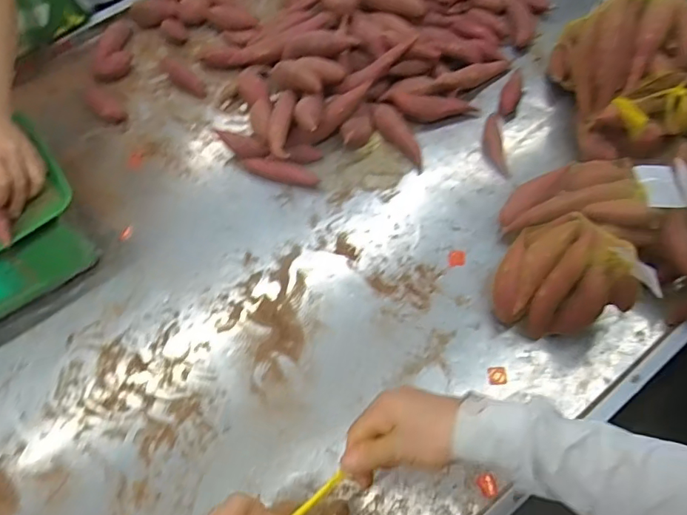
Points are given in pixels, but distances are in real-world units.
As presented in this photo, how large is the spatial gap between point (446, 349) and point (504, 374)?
78 millimetres

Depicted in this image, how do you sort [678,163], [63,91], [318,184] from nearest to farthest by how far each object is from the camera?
[678,163] → [318,184] → [63,91]

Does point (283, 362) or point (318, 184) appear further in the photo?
point (318, 184)

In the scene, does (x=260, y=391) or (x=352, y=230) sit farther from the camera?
(x=352, y=230)

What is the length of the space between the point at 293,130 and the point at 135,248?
28.7cm

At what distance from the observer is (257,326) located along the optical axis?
676mm

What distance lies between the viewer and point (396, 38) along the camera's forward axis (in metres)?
0.771

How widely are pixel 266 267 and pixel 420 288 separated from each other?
21.9cm

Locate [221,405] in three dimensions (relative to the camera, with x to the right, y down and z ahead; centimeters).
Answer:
(-15.0, 18.4, 63.5)

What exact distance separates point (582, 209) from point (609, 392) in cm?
22.6

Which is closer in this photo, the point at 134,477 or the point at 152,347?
the point at 134,477

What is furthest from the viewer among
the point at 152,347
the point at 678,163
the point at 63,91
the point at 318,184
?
the point at 63,91

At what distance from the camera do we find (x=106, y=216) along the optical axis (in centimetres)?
76.6

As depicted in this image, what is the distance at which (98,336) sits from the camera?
688 millimetres

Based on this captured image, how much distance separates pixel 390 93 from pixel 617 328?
18.78 inches

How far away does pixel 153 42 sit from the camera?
920 mm

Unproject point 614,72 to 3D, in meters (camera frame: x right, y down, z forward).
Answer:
(0.376, -0.257, 0.661)

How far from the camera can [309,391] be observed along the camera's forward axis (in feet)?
2.078

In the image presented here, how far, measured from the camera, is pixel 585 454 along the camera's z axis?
0.336 metres

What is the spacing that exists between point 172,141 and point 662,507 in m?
0.789

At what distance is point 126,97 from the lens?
2.833 ft

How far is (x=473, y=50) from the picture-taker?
815 millimetres

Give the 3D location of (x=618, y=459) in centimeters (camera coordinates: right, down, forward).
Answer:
(19.2, 14.1, 33.2)
